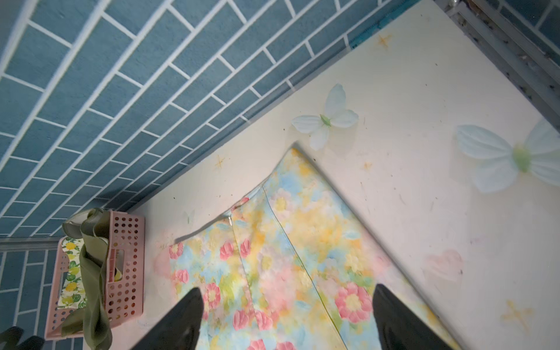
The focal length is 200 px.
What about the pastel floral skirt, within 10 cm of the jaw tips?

No

